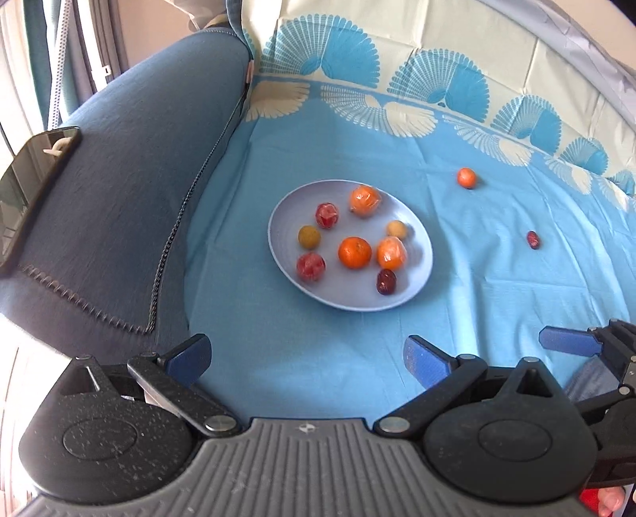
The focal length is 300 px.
(1) With pixel x growing to the right, is the x of the loose date minus the x of the wrapped orange at [365, 201] positive or negative?
Solution: positive
(2) Suppose the camera were aimed squarely at the wrapped orange at [365, 201]. Which way, right or left, should it pan to center the loose date?
Solution: right
